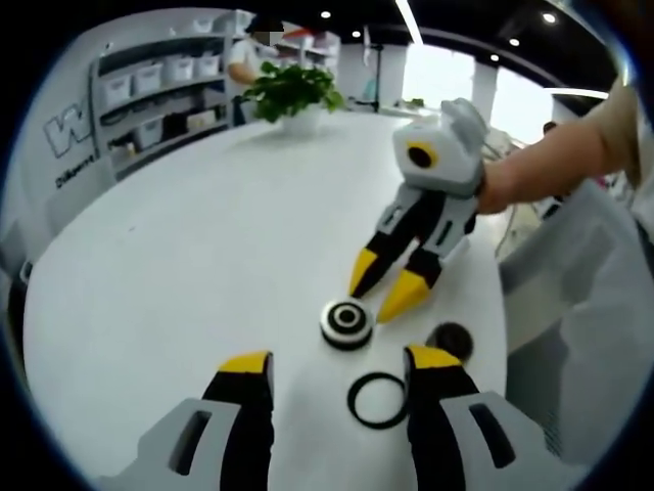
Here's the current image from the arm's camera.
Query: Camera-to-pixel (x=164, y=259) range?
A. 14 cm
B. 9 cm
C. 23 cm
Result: C.
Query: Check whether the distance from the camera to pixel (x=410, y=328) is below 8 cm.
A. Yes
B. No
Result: B.
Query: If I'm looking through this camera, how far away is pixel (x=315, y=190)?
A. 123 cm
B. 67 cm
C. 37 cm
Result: C.
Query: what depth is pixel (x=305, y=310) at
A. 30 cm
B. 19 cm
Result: B.
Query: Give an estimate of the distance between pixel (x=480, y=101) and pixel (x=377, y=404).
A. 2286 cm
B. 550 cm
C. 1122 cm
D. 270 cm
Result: B.
